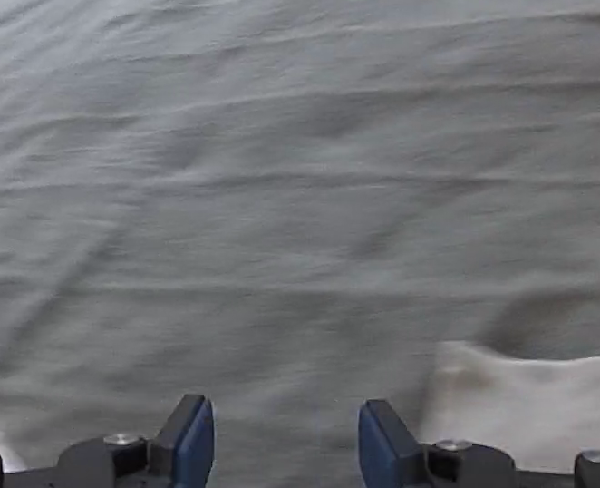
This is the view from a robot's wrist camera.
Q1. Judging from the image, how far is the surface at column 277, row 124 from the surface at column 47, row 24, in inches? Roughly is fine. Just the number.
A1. 11

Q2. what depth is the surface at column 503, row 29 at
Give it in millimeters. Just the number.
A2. 322

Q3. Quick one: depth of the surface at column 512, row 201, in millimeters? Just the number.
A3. 241

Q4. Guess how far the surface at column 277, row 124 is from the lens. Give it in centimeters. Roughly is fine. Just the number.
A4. 31

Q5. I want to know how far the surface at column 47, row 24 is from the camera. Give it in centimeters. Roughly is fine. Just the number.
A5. 48

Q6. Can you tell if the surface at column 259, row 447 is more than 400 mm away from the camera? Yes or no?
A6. No.

